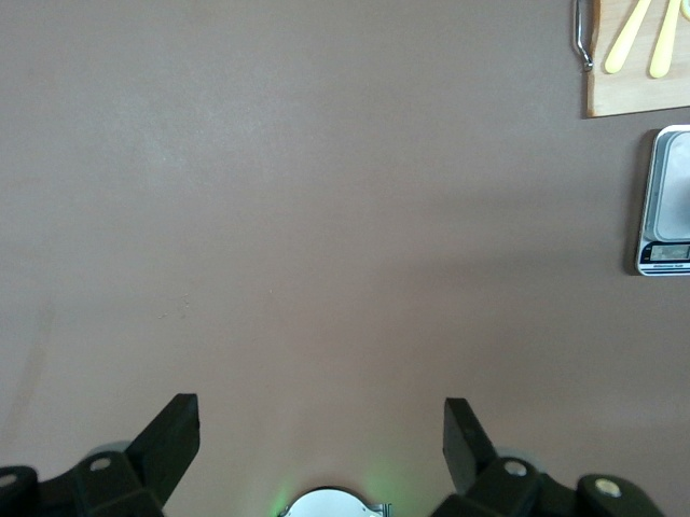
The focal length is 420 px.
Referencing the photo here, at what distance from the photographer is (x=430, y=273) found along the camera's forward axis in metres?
0.61

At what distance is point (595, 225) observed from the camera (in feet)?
1.94

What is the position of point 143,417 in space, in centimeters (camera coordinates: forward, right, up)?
(67.5, -33.3, -25.1)

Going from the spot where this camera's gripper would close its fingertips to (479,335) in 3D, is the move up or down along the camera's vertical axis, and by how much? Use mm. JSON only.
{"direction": "down", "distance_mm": 48}

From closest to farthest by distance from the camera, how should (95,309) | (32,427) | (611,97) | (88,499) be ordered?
(88,499) < (611,97) < (95,309) < (32,427)

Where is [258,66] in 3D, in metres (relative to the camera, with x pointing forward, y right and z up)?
(0.544, -0.118, 0.258)

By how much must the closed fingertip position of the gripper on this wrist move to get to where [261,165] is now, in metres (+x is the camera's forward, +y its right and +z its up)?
(0.411, -0.109, 0.197)

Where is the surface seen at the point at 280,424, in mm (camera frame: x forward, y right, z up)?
(676, -110, -263)

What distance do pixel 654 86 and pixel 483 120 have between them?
0.708 feet

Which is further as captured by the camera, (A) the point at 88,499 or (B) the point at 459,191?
(B) the point at 459,191

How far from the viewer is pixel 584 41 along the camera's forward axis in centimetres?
53.0

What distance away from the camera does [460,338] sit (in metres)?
0.64

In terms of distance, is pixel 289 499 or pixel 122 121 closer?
pixel 122 121

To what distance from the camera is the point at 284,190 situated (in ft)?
1.91

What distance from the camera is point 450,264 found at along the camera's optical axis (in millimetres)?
609

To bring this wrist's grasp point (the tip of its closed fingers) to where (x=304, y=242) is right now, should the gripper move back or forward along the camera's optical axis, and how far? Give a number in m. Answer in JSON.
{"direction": "forward", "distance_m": 0.438}

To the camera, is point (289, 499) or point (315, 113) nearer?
point (315, 113)

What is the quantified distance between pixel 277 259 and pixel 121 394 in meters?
0.34

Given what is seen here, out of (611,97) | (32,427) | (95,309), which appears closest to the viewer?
(611,97)

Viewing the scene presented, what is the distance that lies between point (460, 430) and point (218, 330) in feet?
1.84

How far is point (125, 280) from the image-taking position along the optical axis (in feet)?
2.03

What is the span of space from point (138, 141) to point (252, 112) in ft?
0.54

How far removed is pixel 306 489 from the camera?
706 millimetres

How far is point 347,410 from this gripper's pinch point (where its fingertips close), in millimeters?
534

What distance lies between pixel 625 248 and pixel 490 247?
0.649 ft

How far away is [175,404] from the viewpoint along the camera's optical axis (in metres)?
0.14

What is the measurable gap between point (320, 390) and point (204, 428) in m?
0.20
